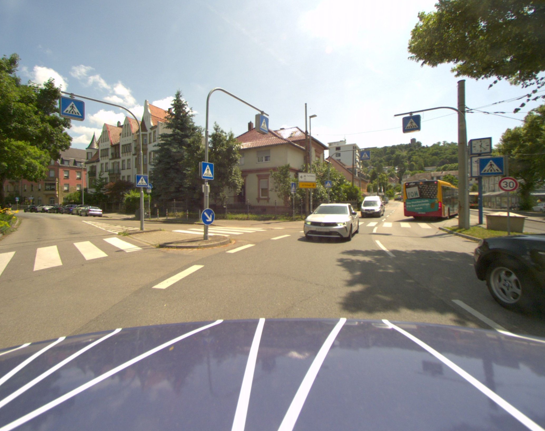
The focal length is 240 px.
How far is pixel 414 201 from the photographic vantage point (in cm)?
1908

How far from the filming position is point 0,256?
7.73 m

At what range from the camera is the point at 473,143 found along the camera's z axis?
1541 cm

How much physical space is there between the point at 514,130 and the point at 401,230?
32086mm

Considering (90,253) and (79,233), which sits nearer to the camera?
(90,253)

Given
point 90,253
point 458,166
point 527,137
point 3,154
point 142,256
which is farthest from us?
point 527,137

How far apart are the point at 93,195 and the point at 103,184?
274 centimetres

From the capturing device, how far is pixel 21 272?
5822 millimetres

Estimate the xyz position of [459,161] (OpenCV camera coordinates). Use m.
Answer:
(9.57, -2.76, 12.48)

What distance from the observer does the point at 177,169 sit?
26719 mm

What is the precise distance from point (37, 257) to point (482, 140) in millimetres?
22635

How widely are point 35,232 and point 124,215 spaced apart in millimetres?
17158

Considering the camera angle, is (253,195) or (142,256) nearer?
(142,256)

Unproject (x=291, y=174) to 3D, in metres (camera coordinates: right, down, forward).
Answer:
(2.00, -4.32, 24.76)

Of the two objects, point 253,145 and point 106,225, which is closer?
point 106,225

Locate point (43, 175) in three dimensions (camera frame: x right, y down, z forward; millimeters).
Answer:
(-26277, -4548, 26163)

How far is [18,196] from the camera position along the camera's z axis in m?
53.9

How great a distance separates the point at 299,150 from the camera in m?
26.3

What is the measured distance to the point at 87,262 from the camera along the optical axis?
256 inches

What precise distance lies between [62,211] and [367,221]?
43.1 metres

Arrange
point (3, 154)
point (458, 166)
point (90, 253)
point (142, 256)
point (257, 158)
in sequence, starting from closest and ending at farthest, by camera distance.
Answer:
point (142, 256) < point (90, 253) < point (458, 166) < point (3, 154) < point (257, 158)

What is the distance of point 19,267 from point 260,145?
2166cm

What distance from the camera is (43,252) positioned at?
7.98 m
